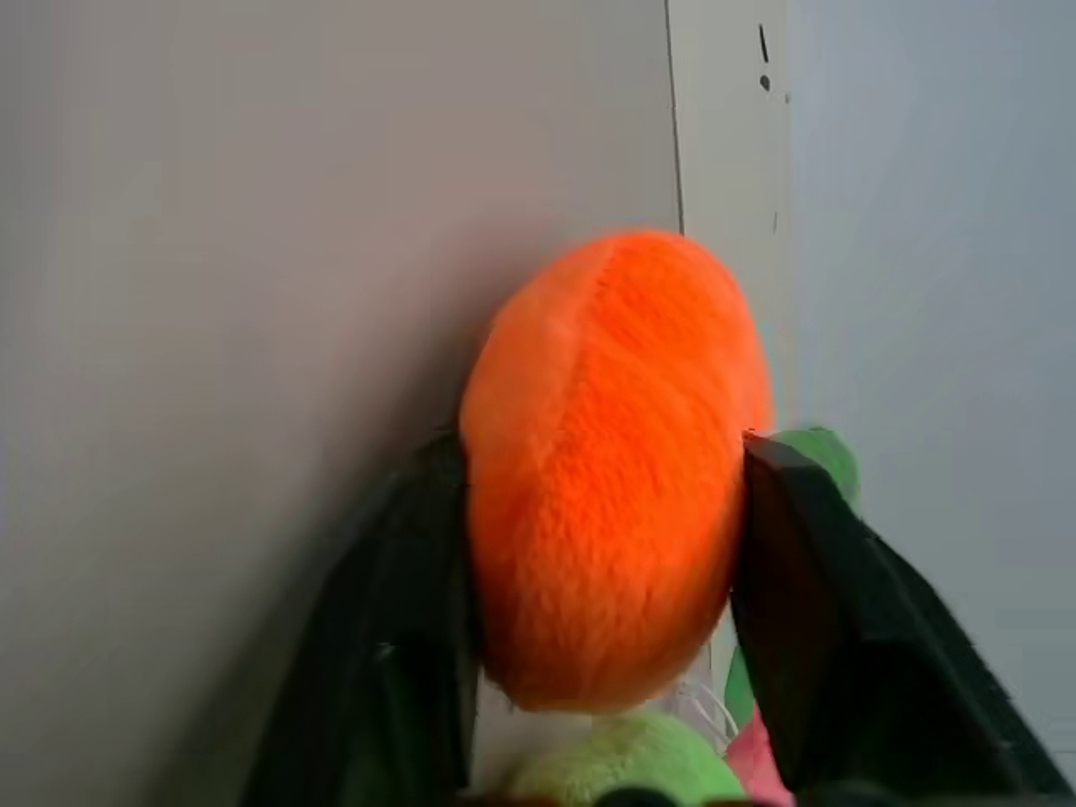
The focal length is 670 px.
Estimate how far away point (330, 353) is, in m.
0.085
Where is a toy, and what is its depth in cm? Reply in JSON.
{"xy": [606, 473], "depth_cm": 7.2}
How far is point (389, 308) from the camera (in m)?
0.093
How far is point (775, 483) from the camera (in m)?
0.076
